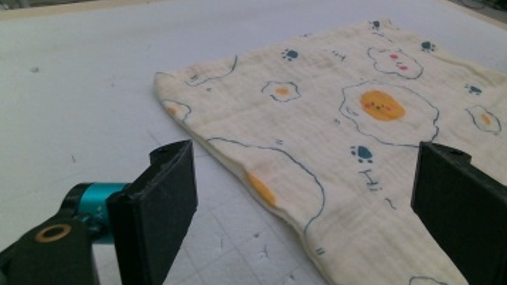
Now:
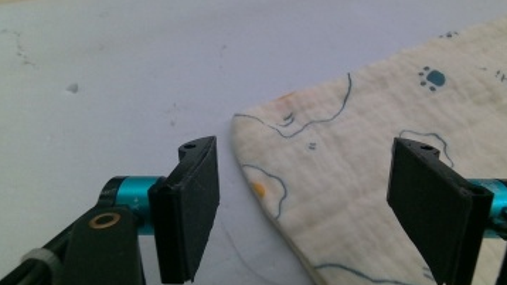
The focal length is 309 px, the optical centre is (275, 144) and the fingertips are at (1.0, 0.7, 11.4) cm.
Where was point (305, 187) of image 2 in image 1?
[203, 107]
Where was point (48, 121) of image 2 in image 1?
[16, 88]
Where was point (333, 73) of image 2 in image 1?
[225, 56]
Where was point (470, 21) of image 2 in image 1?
[321, 29]
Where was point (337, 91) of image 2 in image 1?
[227, 63]
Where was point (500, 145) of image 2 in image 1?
[330, 86]
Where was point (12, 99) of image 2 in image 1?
out of view
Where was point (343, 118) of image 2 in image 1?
[230, 76]
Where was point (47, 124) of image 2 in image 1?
[15, 89]
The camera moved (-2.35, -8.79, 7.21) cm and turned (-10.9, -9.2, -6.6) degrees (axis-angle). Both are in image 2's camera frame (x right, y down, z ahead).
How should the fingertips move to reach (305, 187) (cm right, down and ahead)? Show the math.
Same point in image 1: (203, 107)
Lens distortion: small
Without the rotation = (203, 107) rotated by (10.9, 9.2, 6.6) degrees = (260, 41)
Parallax in y = 41 − 187 = -146 px
Pixels from centre = 41 − 144 = -103 px
Depth = (focal length × move down − pixels from centre × move ahead) / parallax = (309 × (-8.79) − (-103) × 7.21) / (-146) = (-2716.11 − (-742.63)) / (-146) = -1973.48 / (-146) = 13.5 cm
Right of the camera = (x − centre x) × depth / focal length = (305 − 275) × 13.5 / 309 = 1.3 cm
Down from the camera = (y − centre y) × depth / focal length = (187 − 144) × 13.5 / 309 = 1.9 cm
From the fingertips = (right, down, depth) − fingertips = (1.3, 1.9, 13.5) − (1.0, 0.7, 11.4) = (0.3, 1.2, 2.1) cm
Between the fingers? no
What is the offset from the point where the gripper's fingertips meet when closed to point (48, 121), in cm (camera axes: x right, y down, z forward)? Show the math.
Same point in image 1: (16, 88)
Lens distortion: small
Without the rotation = (16, 88) rotated by (10.9, 9.2, 6.6) degrees = (90, 9)
Parallax in y = 9 − 121 = -112 px
Pixels from centre = 9 − 144 = -135 px
Depth = (focal length × move down − pixels from centre × move ahead) / parallax = (309 × (-8.79) − (-135) × 7.21) / (-112) = (-2716.11 − (-973.35)) / (-112) = -1742.76 / (-112) = 15.6 cm
Right of the camera = (x − centre x) × depth / focal length = (48 − 275) × 15.6 / 309 = -11.5 cm
Down from the camera = (y − centre y) × depth / focal length = (121 − 144) × 15.6 / 309 = -1.2 cm
From the fingertips = (right, down, depth) − fingertips = (-11.5, -1.2, 15.6) − (1.0, 0.7, 11.4) = (-12.5, -1.9, 4.2) cm
Between the fingers? no
